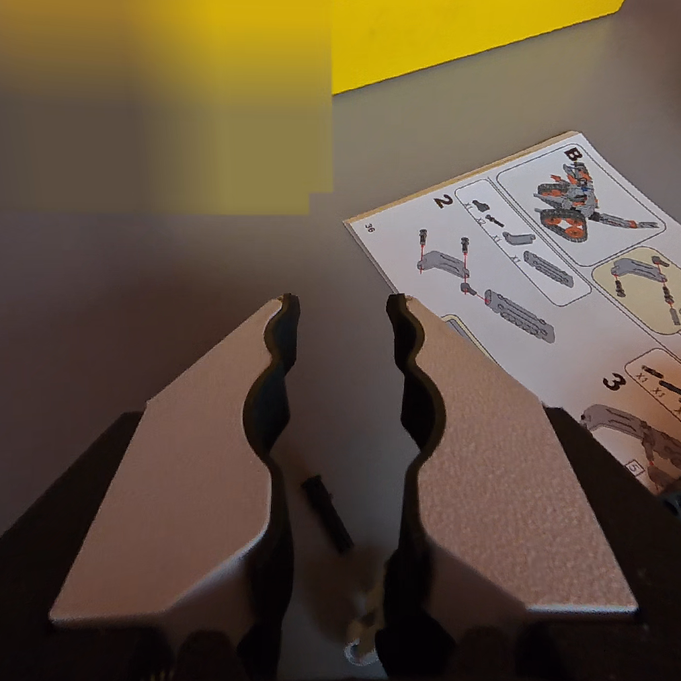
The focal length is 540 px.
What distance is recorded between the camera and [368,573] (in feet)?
0.510

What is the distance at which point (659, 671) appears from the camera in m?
0.056

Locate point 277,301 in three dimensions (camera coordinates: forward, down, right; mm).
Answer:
(128, -9, -14)

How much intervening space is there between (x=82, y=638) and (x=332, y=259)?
17.1cm

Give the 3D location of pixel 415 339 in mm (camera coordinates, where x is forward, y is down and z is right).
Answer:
(116, 0, 16)

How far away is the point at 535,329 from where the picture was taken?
197 millimetres

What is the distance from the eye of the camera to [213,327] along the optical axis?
0.653 feet

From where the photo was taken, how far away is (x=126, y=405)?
18.2cm

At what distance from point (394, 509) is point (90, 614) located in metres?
0.113

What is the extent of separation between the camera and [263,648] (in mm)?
145

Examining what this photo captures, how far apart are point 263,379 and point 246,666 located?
9.0cm

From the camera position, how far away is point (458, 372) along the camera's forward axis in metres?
0.103

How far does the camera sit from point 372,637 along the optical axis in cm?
14.2

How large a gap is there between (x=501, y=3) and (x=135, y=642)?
30.2 centimetres

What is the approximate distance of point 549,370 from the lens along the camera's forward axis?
18.7 centimetres

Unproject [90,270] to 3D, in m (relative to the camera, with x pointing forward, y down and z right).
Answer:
(0.212, -0.026, -0.096)
